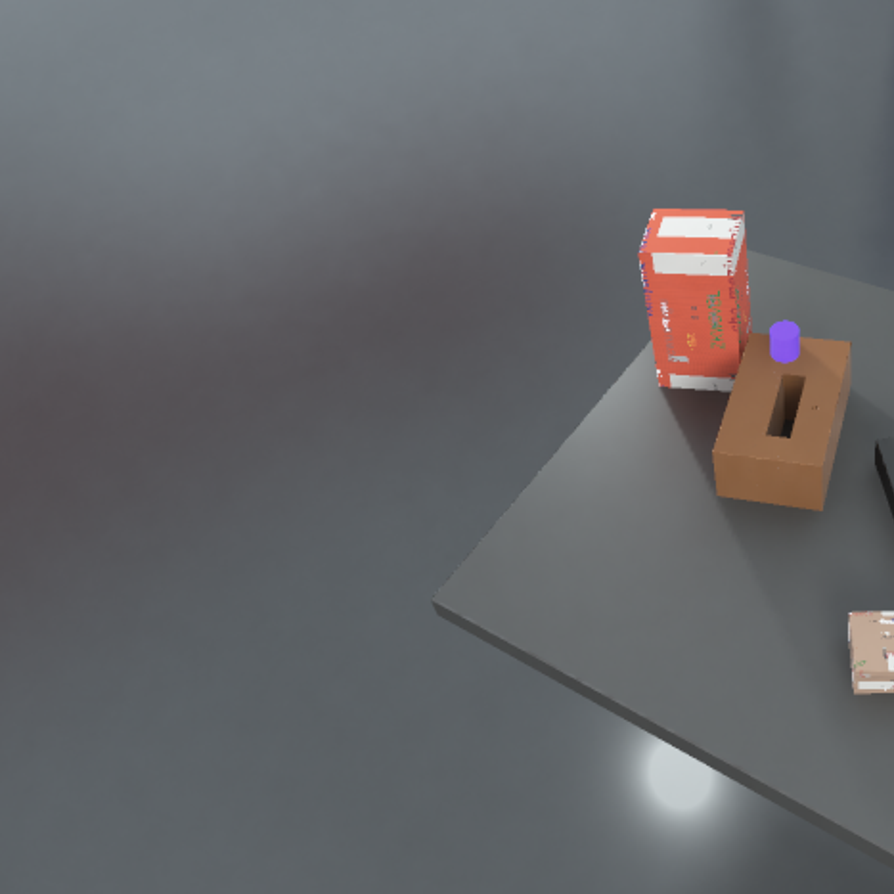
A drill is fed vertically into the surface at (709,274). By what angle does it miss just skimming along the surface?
roughly 0 deg
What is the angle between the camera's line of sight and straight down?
roughly 44 deg
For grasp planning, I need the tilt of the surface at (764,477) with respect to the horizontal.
roughly 90 deg
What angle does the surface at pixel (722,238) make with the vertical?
roughly 90 deg
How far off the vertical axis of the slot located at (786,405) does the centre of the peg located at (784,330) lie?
roughly 6.8 centimeters
